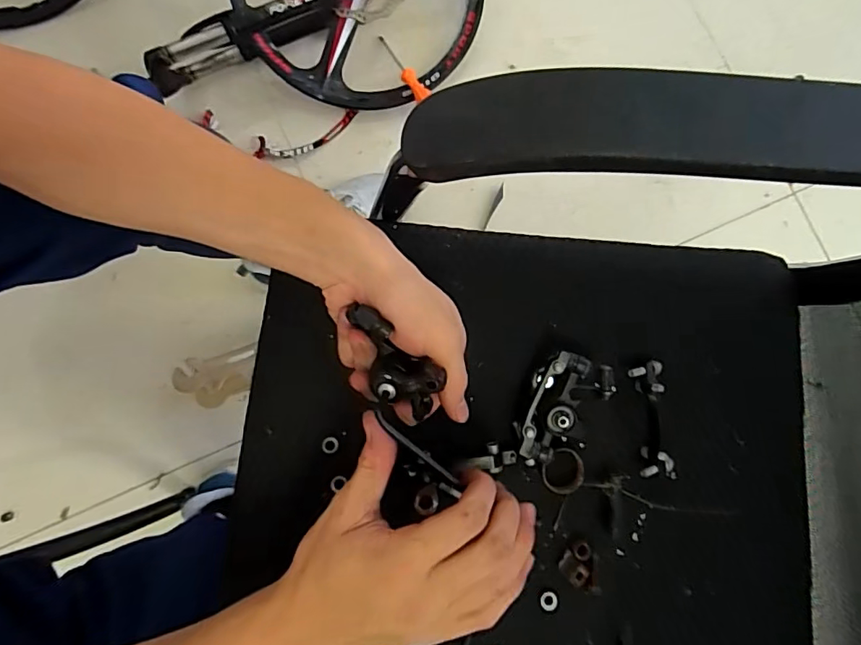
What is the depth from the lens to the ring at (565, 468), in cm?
38.6
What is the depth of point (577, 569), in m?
0.375
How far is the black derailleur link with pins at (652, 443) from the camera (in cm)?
39.5
